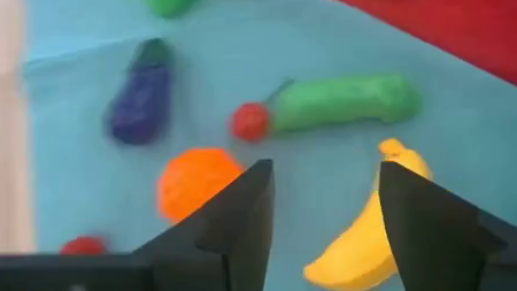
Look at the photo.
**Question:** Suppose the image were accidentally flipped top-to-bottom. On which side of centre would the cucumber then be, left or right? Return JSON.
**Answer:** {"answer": "right"}

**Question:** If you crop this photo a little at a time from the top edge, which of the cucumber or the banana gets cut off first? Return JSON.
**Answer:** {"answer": "the cucumber"}

